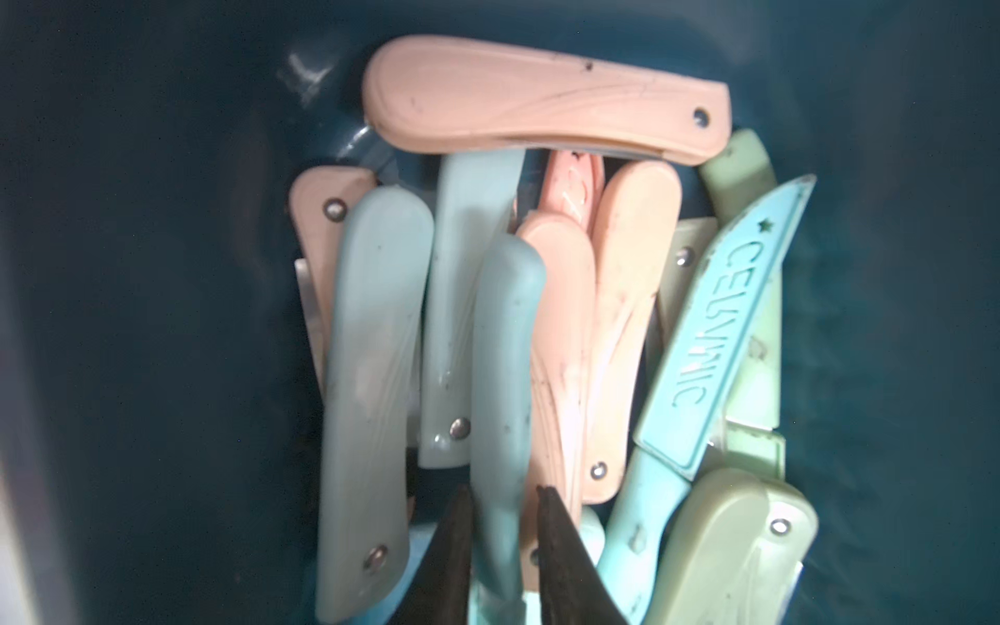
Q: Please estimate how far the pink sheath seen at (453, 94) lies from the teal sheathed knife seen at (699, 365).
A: 0.094 m
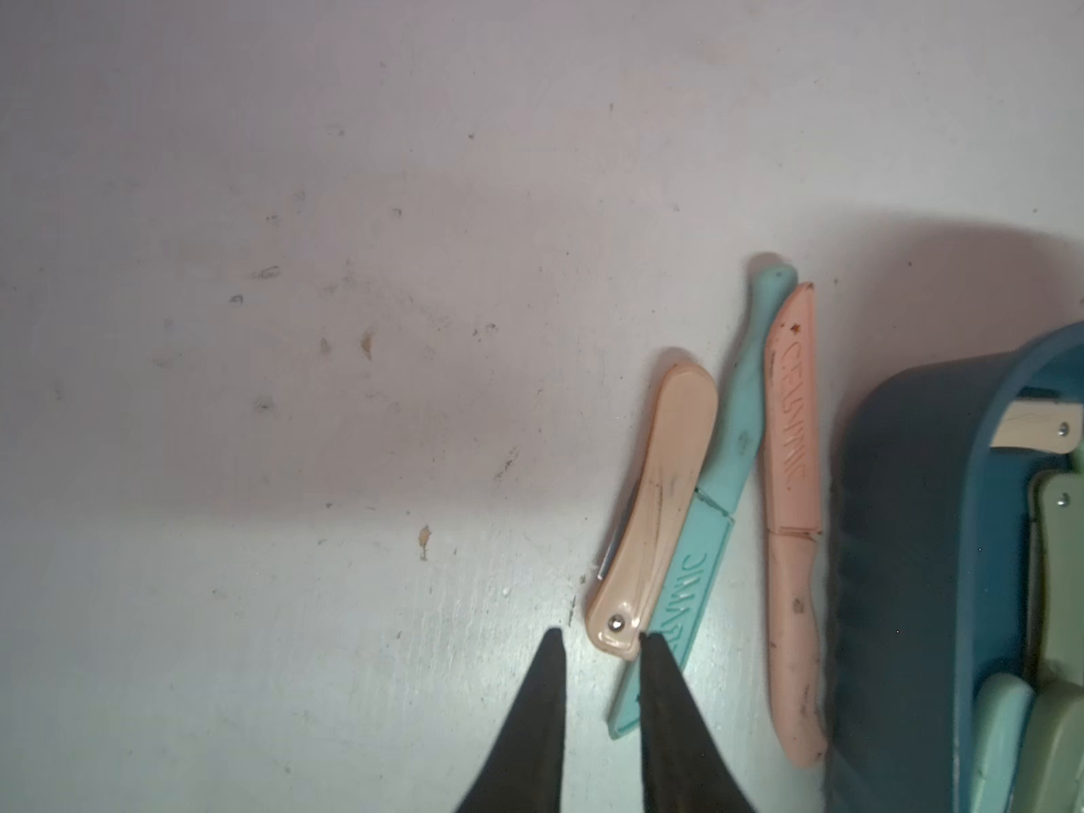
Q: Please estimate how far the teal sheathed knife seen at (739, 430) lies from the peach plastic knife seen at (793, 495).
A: 0.030 m
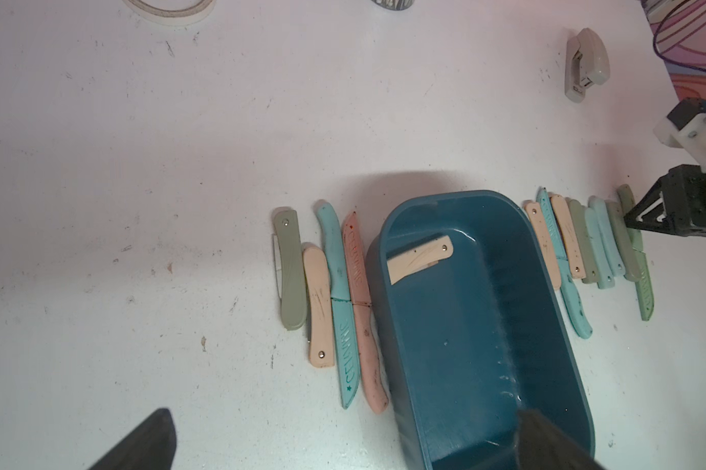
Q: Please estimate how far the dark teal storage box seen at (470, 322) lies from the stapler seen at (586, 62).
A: 0.396 m
